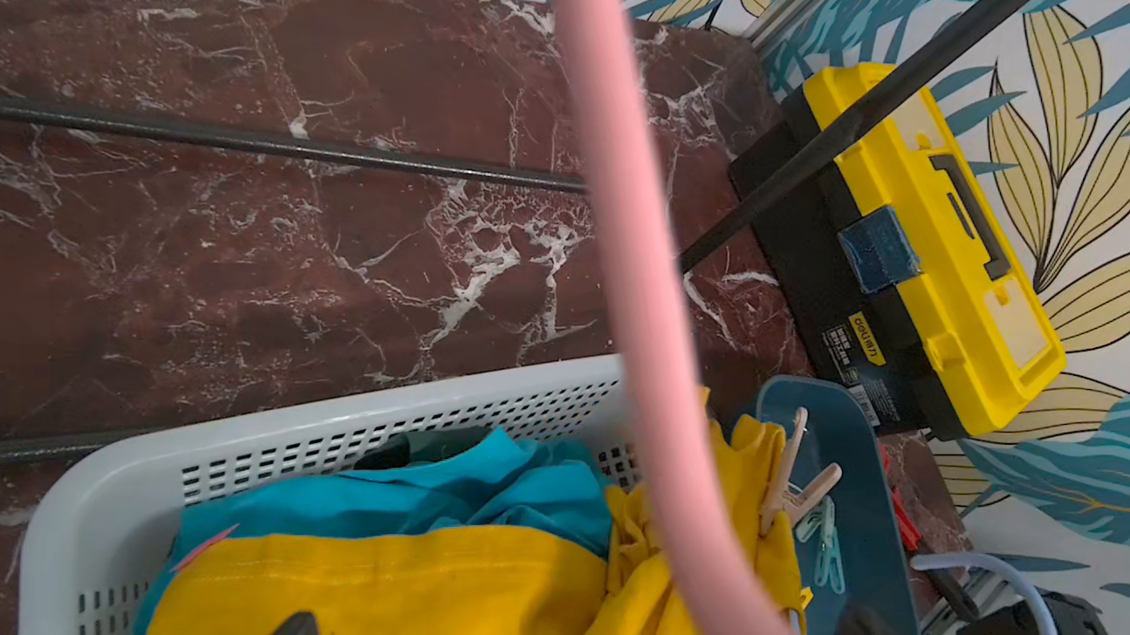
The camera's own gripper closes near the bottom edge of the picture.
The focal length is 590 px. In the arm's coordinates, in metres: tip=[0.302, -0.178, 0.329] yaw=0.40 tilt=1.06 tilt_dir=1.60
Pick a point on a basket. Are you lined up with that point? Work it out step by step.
Basket: pixel (104, 522)
Where the gripper would land, going straight down: (277, 626)
Offset right in the picture: about -0.086 m
Offset up in the picture: about 0.036 m
Picture right, in the arm's axes = (cos(yaw), sin(yaw)) = (cos(0.40), sin(0.40)) = (0.921, 0.389)
Picture up, in the arm's axes = (-sin(yaw), cos(yaw)) = (-0.389, 0.921)
Move = offset right * picture right + offset up * picture up = -0.086 * (0.921, 0.389) + 0.036 * (-0.389, 0.921) = (-0.093, 0.000) m
New position = tip + move = (0.302, -0.178) + (-0.093, 0.000) = (0.209, -0.178) m
Length of the move = sqrt((-0.093)^2 + 0.000^2) = 0.093 m
Lined up (within 0.02 m)? 0.093 >= 0.02, so no
